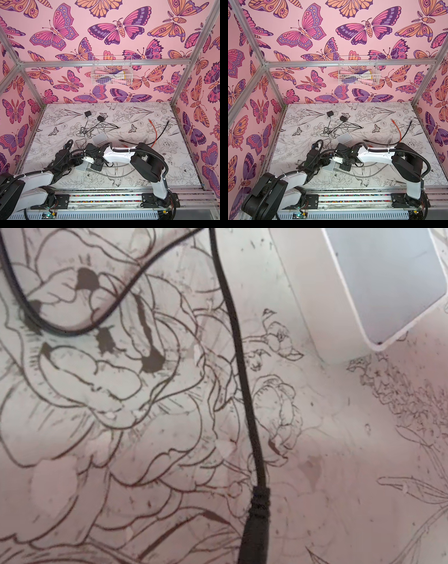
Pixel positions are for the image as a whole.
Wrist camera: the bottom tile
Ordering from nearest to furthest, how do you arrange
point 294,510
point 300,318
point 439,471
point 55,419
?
point 55,419, point 294,510, point 300,318, point 439,471

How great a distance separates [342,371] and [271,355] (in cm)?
4.5

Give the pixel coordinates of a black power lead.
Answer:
(254, 533)

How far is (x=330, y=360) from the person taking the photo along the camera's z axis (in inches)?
6.76

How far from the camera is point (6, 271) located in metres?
0.094

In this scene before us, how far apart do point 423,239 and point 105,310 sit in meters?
0.179

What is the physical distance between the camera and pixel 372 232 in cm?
17.4

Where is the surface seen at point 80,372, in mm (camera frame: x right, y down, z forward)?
(-39, -6, 102)

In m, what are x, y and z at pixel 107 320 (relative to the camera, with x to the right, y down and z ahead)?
(-0.034, -0.021, 0.110)

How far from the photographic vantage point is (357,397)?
0.184m

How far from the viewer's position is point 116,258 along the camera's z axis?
116 millimetres

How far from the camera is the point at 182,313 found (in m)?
0.128

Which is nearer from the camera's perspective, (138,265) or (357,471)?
(138,265)

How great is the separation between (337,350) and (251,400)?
4.9 centimetres

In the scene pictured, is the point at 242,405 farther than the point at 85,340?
Yes

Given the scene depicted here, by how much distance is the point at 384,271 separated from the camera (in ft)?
0.573

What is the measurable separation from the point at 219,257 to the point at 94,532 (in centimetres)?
9.7

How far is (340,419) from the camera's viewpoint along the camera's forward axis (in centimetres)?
17.2
